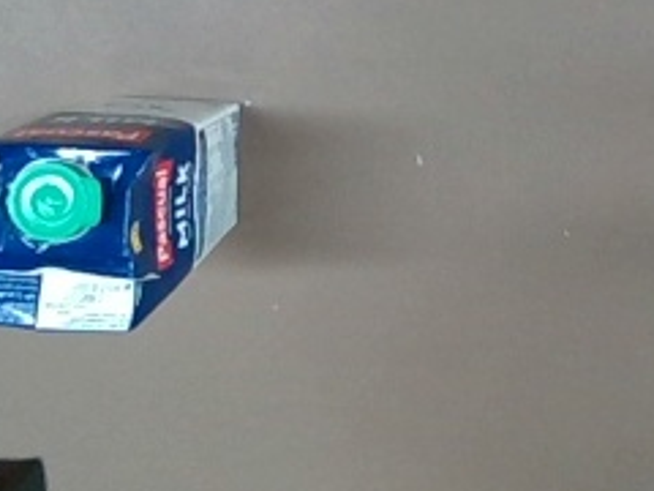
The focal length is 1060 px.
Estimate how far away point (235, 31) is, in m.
0.597
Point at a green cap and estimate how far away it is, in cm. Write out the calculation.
Position in the image: (55, 197)
Edges: (6, 200), (102, 200)
Size in the image = 102 - 6 = 96 px
Physical size ≈ 3.7 cm
Depth = focal length · physical size / size in the image = 1060 · 3.7 / 96 = 40.9 cm
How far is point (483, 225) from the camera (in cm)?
61.1
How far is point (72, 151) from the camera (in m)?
0.409
